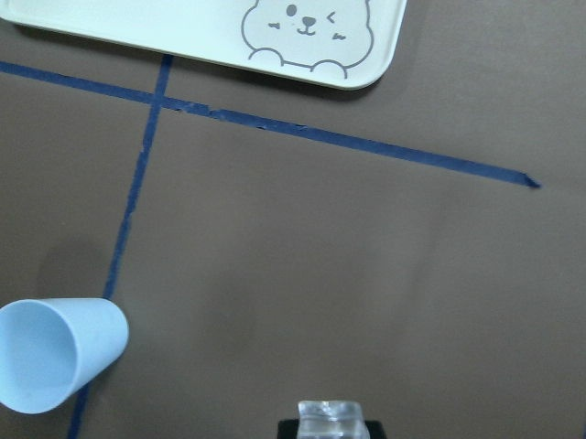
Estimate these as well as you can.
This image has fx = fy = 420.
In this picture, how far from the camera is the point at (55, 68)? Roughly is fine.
39 cm
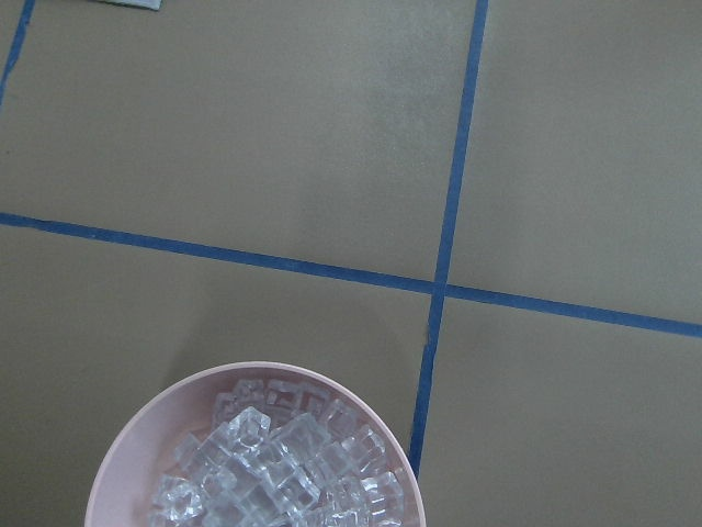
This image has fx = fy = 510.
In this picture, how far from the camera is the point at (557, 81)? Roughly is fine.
43 cm
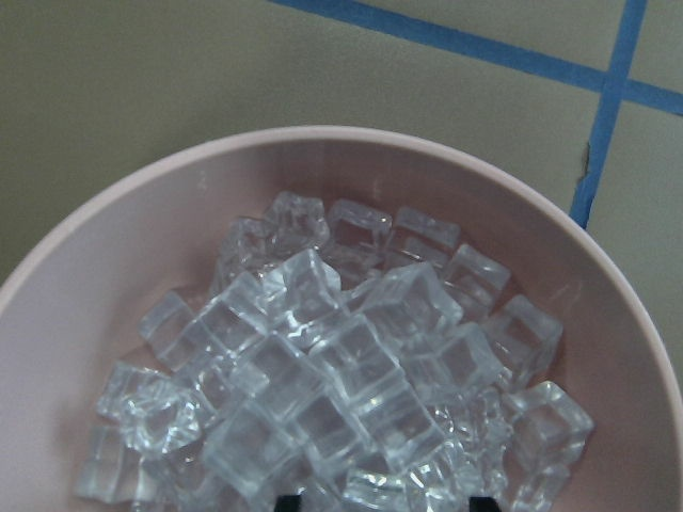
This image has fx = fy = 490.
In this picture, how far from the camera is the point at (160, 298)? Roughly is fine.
18 cm
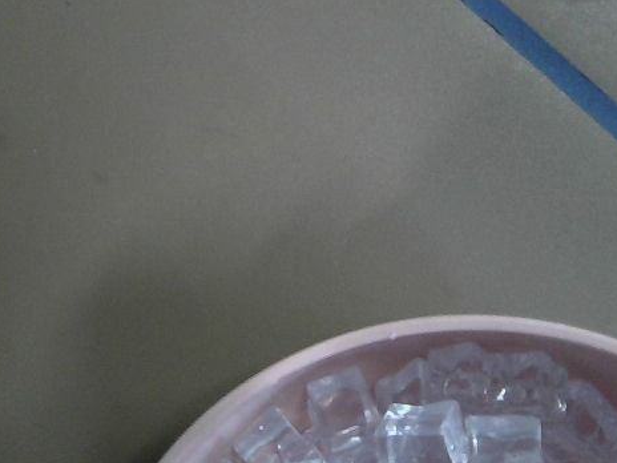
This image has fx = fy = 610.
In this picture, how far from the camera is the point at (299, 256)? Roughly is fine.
25 cm
